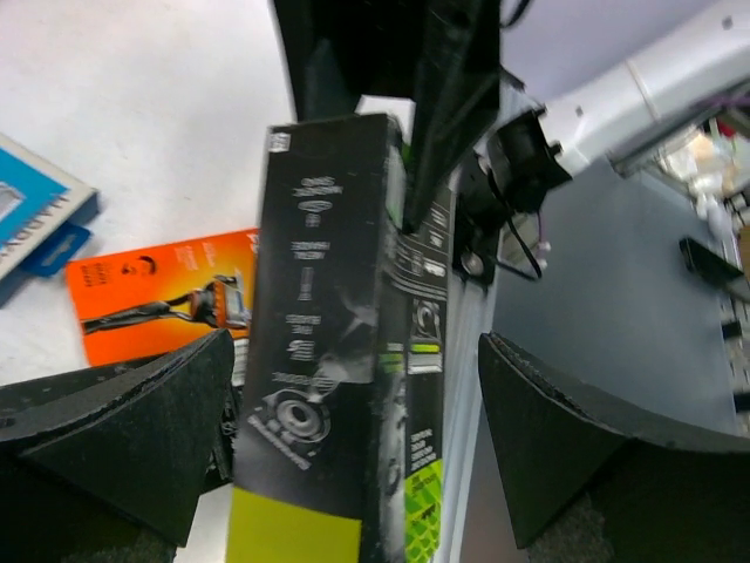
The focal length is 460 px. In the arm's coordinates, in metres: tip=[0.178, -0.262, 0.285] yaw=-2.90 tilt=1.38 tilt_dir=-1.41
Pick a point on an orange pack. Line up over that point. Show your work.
Orange pack: pixel (144, 302)
Spot straight below the gripper: (357, 339)
Error right in the image: about -0.092 m
Error up in the image: about 0.101 m
Image right, in the arm's axes = (cos(yaw), sin(yaw)) = (cos(-2.90), sin(-2.90)) = (-0.971, -0.239)
Image up, in the arm's axes = (-sin(yaw), cos(yaw)) = (0.239, -0.971)
Move = error right * image right + error up * image up = -0.092 * (-0.971, -0.239) + 0.101 * (0.239, -0.971) = (0.113, -0.076) m
New position = tip + move = (0.178, -0.262) + (0.113, -0.076) = (0.291, -0.338) m
Length of the move = sqrt(0.113^2 + (-0.076)^2) = 0.136 m
Lined up to begin with (within 0.02 m)? 0.136 >= 0.02, so no
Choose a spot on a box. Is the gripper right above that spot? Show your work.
Box: pixel (340, 463)
Spot straight below the gripper: (357, 339)
Error right in the image: about 0.003 m
Error up in the image: about -0.036 m
Image right, in the arm's axes = (cos(yaw), sin(yaw)) = (cos(-2.90), sin(-2.90)) = (-0.971, -0.239)
Image up, in the arm's axes = (-sin(yaw), cos(yaw)) = (0.239, -0.971)
Move = error right * image right + error up * image up = 0.003 * (-0.971, -0.239) + (-0.036) * (0.239, -0.971) = (-0.012, 0.034) m
New position = tip + move = (0.178, -0.262) + (-0.012, 0.034) = (0.166, -0.228) m
Length of the move = sqrt((-0.012)^2 + 0.034^2) = 0.036 m
Lined up (within 0.02 m)? 0.036 >= 0.02, so no
